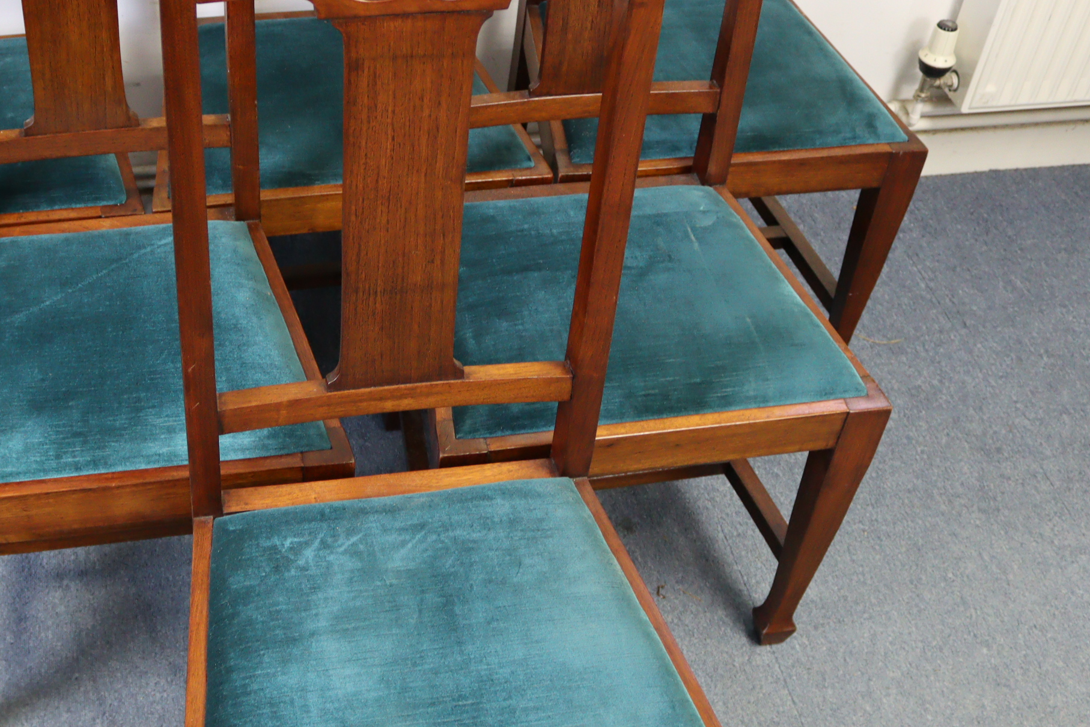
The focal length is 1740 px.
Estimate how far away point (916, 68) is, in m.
2.862
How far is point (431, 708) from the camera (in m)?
1.552
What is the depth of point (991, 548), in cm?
228.3
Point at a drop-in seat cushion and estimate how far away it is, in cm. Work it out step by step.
Position in the image: (431, 675)
Edges: (209, 682), (674, 671)
Apparent size = sqrt((674 - 209)**2 + (682 - 671)**2) = 465 px
True size ~ 42.1 cm
Depth = focal length * true size / apparent size = 1740 * 42.1 / 465 = 157.5 cm
